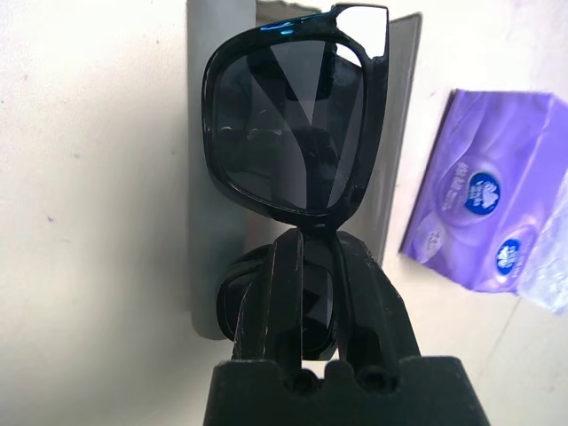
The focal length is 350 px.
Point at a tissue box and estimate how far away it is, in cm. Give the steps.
Pixel: (484, 208)
Endpoints: (459, 283), (522, 93)
Size in the image = √((522 - 459)² + (283 - 93)²) = 200 px
Physical size ≈ 11.4 cm
Distance from the camera = focal length × physical size / size in the image = 350 × 11.4 / 200 = 19.9 cm
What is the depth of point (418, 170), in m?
0.238
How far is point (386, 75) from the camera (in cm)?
10.2
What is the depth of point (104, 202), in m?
0.151
